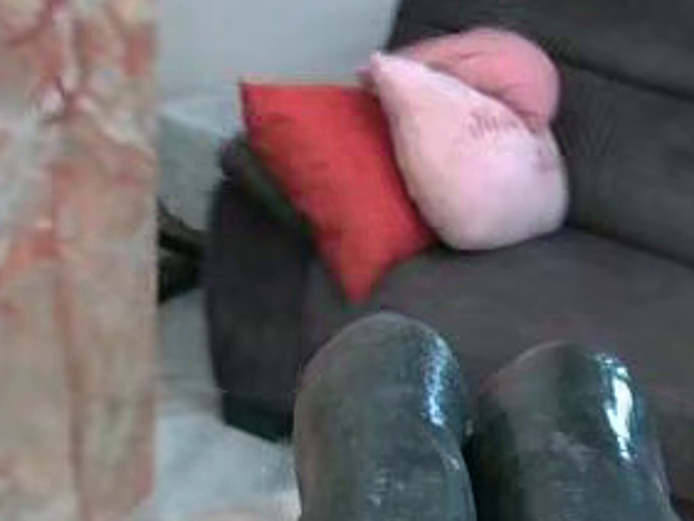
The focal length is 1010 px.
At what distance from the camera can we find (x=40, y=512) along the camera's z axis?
3.423 feet

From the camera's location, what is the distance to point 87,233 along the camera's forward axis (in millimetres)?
1036

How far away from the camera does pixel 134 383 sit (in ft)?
3.811

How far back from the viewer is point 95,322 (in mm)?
1071

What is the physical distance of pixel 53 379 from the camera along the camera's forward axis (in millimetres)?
1022

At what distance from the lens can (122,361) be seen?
44.58 inches

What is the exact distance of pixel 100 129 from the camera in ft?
3.362
